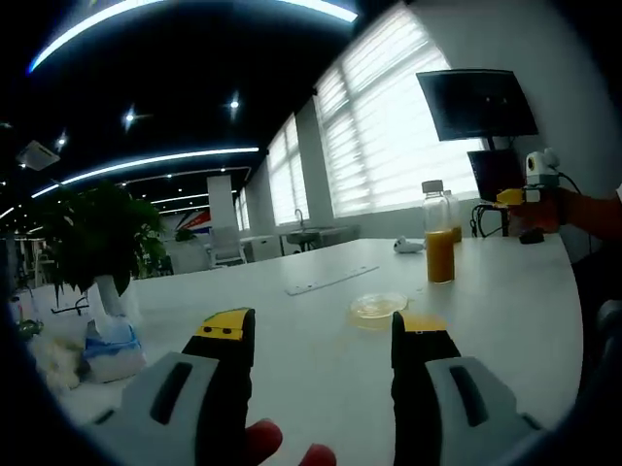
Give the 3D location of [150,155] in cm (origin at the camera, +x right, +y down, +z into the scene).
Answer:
(-333.8, -138.3, 291.1)

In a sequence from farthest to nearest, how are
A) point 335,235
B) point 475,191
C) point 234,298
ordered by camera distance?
1. point 335,235
2. point 475,191
3. point 234,298

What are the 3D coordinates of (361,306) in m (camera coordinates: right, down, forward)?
(0.083, 0.157, 0.371)

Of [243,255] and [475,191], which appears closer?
[475,191]

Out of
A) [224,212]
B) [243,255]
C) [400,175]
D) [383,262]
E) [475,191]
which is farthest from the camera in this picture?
[224,212]

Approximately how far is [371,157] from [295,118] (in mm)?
1831

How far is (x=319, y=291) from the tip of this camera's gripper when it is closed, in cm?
40.9

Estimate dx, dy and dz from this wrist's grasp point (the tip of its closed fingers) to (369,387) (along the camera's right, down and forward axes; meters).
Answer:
(0.061, 0.134, 0.050)

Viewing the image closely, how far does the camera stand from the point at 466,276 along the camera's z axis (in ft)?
1.224

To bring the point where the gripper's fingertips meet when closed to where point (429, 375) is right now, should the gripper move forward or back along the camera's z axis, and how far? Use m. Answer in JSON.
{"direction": "back", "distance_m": 0.071}

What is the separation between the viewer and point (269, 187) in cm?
454.2

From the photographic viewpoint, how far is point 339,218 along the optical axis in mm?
2357

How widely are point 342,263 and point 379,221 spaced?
1.168 m

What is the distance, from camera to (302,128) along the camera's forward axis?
111.73 inches

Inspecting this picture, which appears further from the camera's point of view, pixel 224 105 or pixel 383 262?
pixel 224 105

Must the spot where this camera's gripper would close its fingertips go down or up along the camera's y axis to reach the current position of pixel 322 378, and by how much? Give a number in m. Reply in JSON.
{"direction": "down", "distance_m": 0.141}

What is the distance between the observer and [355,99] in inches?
71.33

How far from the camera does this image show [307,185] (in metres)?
2.929

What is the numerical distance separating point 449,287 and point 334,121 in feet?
7.408

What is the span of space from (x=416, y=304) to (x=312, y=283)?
1.075ft

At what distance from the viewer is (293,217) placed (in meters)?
3.558

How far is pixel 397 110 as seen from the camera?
1426mm

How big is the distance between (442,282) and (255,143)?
4287mm

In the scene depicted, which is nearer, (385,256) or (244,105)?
(385,256)

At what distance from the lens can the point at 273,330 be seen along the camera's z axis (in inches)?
13.56

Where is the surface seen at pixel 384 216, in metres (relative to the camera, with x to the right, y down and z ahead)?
(0.585, -0.073, 1.751)

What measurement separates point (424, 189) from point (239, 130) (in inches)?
148.24
